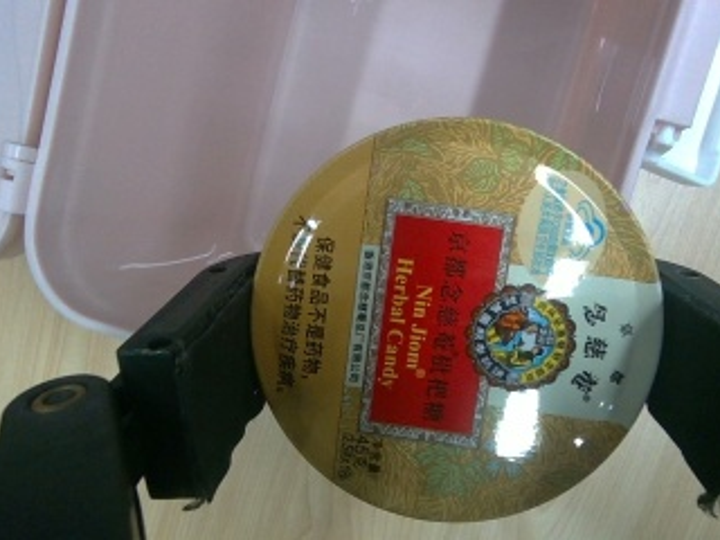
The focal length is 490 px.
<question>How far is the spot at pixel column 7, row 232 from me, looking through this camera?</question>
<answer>approx. 14.9 centimeters</answer>
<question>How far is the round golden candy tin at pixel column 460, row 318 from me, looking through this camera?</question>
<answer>approx. 8.0 centimeters</answer>
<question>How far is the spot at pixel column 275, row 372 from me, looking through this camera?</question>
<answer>approx. 8.7 centimeters</answer>
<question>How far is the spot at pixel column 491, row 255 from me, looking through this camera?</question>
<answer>approx. 7.8 centimeters</answer>
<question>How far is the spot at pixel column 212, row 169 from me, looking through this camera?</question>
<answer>approx. 21.6 centimeters</answer>
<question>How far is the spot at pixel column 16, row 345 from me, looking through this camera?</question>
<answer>approx. 30.8 centimeters</answer>
